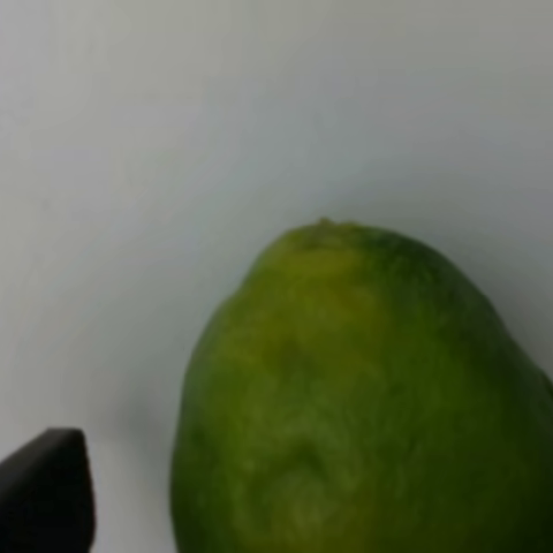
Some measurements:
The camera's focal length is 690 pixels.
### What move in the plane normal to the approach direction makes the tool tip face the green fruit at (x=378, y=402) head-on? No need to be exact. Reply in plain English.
To line the gripper up with the green fruit at (x=378, y=402), it should move 0 inches to the right and 1 inch up.

